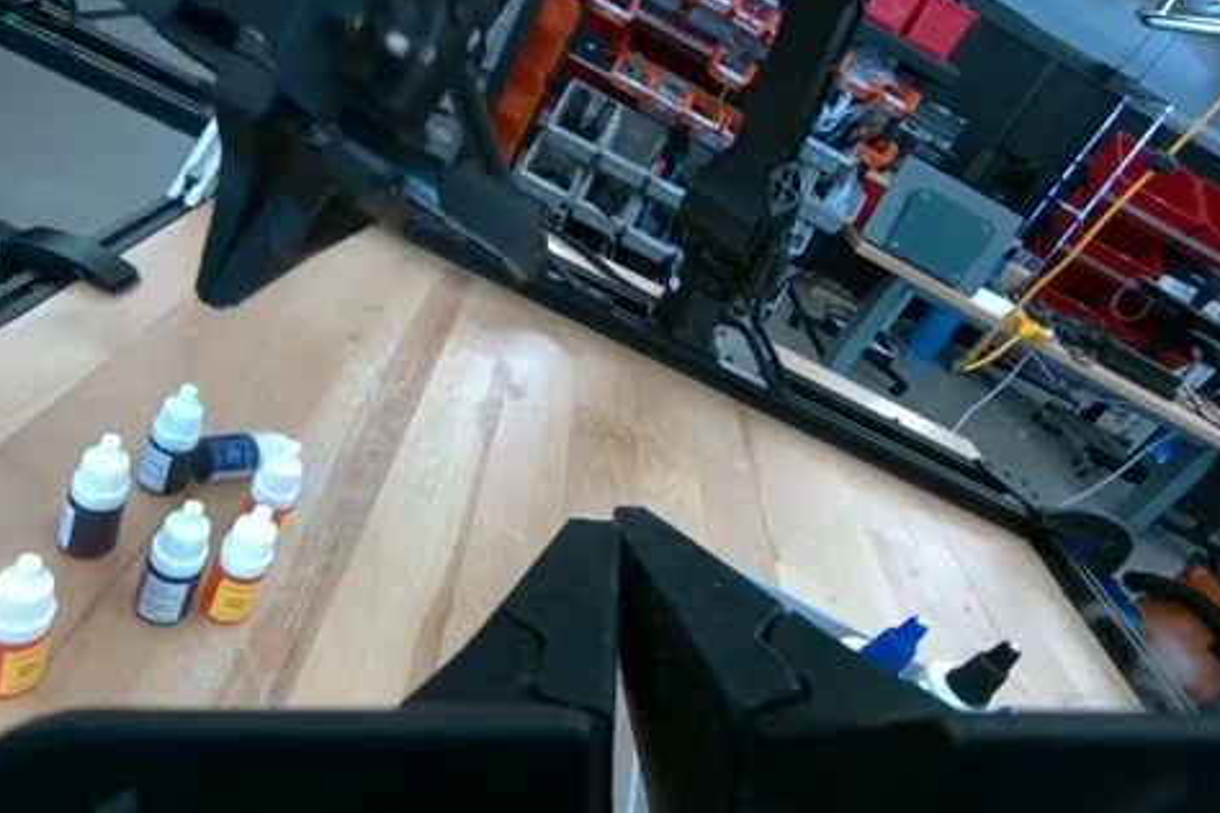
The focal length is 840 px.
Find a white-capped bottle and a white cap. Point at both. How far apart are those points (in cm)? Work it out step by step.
White-capped bottle: at (176, 430), depth ~ 31.8 cm
White cap: at (21, 605), depth ~ 22.8 cm
Gap in the image plane ~ 4.5 cm
Depth gap = 31.8 - 22.8 = 9.0 cm
Straight-line distance = sqrt(gap in the image plane**2 + depth gap**2) = sqrt(4.5**2 + 9.0**2) = 10.1 cm
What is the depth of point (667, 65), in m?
2.129
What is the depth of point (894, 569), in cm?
56.3
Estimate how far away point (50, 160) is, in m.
2.123
